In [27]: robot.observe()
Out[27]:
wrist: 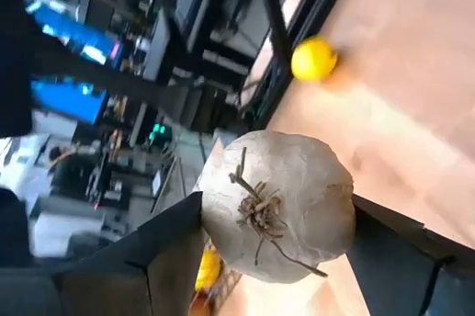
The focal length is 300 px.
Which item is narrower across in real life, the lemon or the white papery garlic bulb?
white papery garlic bulb
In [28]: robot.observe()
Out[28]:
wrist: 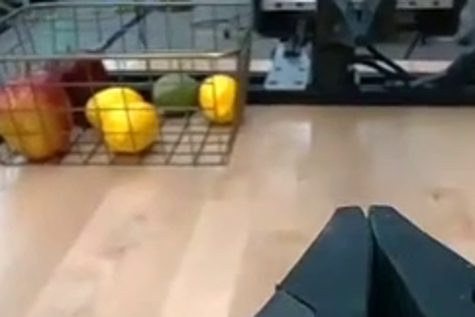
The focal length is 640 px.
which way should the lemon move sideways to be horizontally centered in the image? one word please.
right
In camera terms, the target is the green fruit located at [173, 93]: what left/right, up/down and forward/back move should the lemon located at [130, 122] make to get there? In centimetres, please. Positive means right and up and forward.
(2.5, 3.7, 9.4)
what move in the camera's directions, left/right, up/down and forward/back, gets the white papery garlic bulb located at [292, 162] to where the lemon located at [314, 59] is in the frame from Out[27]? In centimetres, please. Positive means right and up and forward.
(7.4, 12.8, 31.4)
